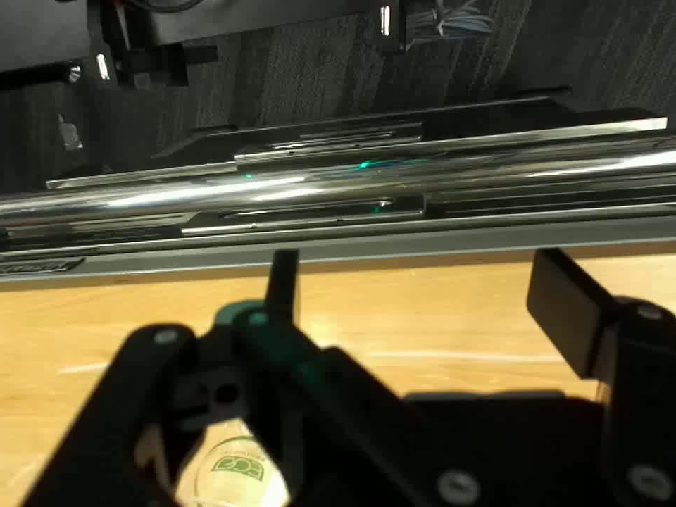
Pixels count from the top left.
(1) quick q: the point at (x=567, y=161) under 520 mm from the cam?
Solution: Yes
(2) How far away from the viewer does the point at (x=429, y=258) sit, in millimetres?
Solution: Approximately 330 mm
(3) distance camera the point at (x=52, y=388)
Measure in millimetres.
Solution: Approximately 419 mm
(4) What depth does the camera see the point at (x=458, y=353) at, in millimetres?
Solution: Approximately 343 mm
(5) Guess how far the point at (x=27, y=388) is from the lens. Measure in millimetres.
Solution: Approximately 424 mm
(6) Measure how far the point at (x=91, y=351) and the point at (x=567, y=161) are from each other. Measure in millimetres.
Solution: Approximately 365 mm
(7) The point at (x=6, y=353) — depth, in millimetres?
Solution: Approximately 415 mm
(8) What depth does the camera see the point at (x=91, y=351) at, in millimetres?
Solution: Approximately 399 mm
